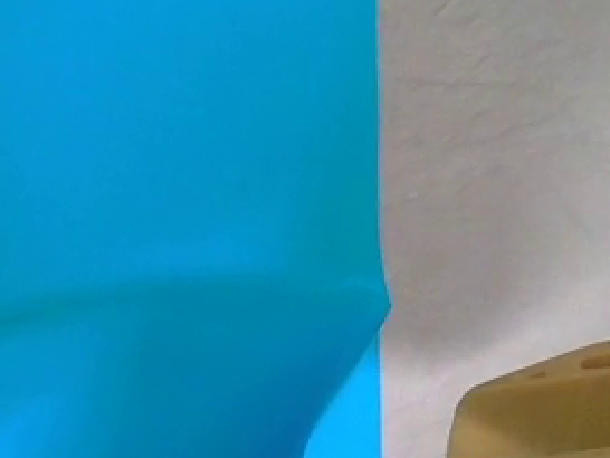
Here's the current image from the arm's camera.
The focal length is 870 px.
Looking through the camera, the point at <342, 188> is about 16.6 centimetres away.
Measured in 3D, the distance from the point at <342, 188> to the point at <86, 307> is 5.9 centimetres.
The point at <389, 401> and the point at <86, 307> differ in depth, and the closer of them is the point at <86, 307>.
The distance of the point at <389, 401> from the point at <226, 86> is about 7.9 centimetres.
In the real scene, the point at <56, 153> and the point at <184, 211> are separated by 2.5 centimetres, point to point.
